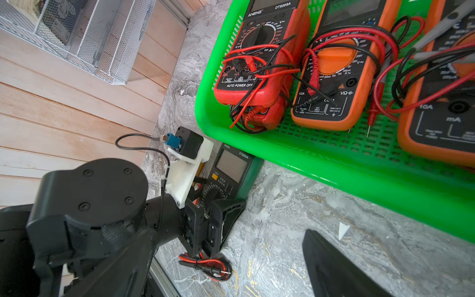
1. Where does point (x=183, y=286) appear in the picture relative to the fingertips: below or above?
Below.
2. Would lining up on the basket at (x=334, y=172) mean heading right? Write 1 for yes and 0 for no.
1
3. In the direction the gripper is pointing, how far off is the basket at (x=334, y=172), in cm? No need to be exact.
4 centimeters.
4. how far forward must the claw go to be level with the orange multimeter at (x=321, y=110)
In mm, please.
132 millimeters.
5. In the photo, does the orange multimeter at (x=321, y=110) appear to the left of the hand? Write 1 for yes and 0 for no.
0
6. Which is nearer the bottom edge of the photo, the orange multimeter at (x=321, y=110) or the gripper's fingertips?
The gripper's fingertips.
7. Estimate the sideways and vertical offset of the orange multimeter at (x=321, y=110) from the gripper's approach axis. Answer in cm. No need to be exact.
Right 11 centimeters and up 4 centimeters.
